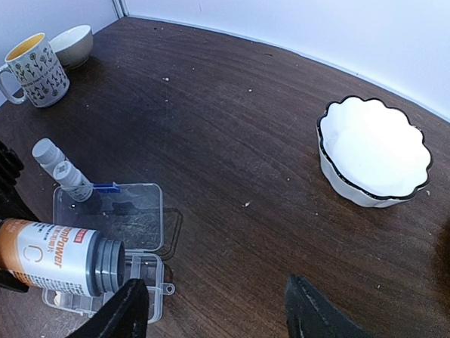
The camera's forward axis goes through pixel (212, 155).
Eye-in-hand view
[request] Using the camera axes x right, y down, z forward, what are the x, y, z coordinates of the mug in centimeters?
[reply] (-29.9, -15.4, 33.6)
